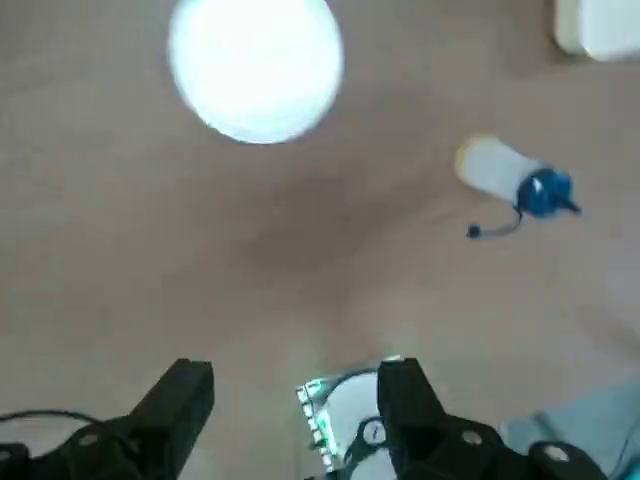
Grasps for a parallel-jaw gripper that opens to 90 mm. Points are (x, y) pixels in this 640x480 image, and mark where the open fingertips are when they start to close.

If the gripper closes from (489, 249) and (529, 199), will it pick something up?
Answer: No

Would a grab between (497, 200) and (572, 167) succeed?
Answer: Yes

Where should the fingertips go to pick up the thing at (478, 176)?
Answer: [[517, 218], [556, 159]]

